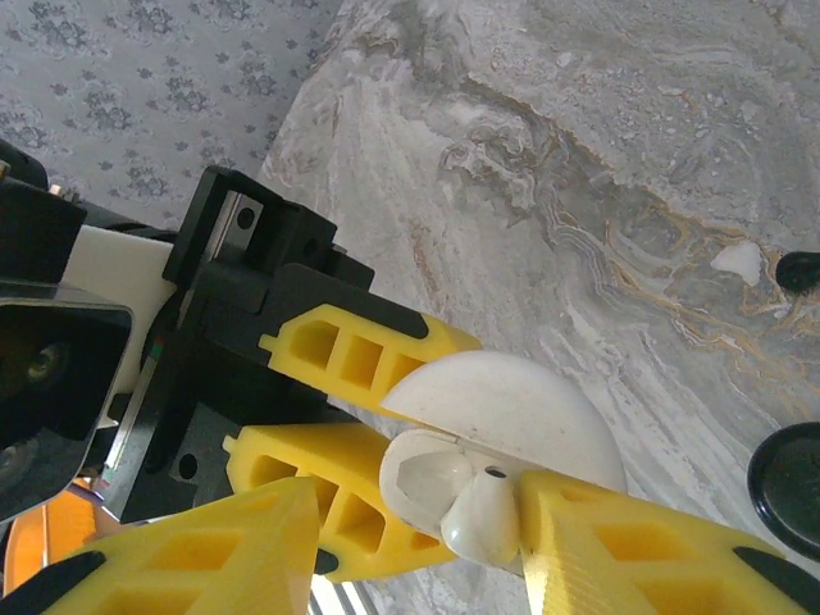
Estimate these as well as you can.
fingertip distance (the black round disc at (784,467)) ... 16.5 centimetres
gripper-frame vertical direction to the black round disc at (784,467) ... down
